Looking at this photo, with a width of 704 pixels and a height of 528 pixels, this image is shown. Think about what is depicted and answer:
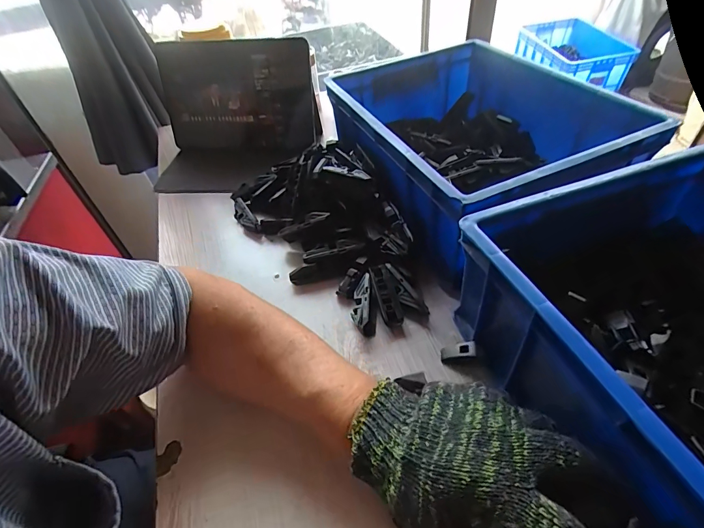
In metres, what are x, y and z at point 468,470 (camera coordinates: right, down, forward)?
(0.063, 0.112, 0.203)

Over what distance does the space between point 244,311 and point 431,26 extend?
1.024m

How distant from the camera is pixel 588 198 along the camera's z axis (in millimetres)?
322

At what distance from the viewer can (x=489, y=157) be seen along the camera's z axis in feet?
1.774

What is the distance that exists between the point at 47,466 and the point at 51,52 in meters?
1.023

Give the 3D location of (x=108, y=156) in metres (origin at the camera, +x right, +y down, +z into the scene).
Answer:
(-0.487, -0.214, 0.752)

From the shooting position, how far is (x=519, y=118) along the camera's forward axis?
0.542 m

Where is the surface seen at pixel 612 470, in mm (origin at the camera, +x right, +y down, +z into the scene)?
(149, 118, 215)

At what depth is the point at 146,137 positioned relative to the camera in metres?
0.699

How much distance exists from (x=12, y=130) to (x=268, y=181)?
0.680 meters

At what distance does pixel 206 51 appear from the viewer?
0.647 meters

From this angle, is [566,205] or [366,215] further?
[366,215]

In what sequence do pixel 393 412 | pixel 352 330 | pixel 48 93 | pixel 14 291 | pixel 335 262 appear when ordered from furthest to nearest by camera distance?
pixel 48 93 → pixel 335 262 → pixel 352 330 → pixel 393 412 → pixel 14 291

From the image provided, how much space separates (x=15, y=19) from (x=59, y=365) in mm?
773

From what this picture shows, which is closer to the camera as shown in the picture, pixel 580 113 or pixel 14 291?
pixel 14 291

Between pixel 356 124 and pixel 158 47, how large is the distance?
46.8 cm

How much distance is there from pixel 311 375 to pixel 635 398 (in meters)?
0.202

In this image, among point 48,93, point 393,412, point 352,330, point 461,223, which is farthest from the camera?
point 48,93

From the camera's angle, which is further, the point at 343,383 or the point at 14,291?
the point at 343,383

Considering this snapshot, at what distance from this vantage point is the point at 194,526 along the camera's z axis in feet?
0.924

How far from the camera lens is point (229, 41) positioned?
24.08 inches

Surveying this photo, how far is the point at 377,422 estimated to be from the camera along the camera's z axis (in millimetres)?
261

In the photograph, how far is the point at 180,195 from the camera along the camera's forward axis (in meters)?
0.577
